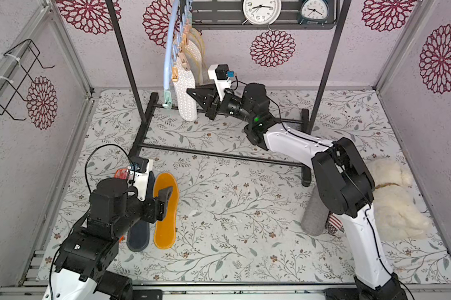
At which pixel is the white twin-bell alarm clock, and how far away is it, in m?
(262, 3), 0.891 m
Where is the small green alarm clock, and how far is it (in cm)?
(315, 9), 91.5 cm
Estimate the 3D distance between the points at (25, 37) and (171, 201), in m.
0.623
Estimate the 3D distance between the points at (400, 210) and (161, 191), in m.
0.623
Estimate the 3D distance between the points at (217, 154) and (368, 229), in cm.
52.6
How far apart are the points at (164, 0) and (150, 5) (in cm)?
4.9
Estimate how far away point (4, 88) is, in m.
0.753
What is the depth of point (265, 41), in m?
1.127
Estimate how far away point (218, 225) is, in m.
0.888
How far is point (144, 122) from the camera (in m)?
1.102
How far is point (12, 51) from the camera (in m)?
0.811
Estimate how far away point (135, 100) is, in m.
1.004
